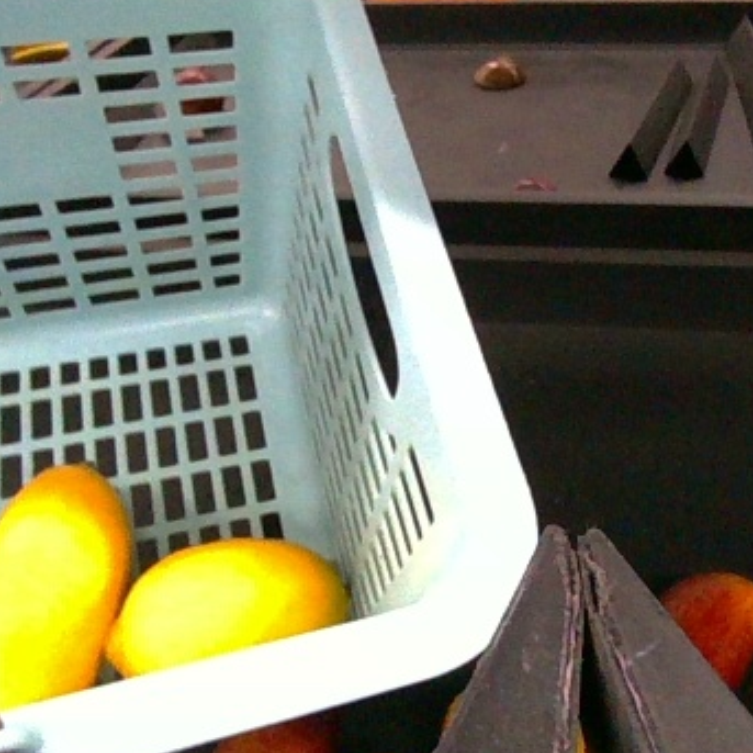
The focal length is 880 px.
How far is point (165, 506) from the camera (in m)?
0.40
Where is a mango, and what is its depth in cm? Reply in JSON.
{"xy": [49, 578], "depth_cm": 32.0}
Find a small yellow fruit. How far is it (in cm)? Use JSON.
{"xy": [225, 596], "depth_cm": 31.9}
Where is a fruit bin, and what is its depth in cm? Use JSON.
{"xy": [73, 255], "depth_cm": 40.7}
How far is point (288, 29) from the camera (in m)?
0.34
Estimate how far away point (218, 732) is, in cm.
17.4
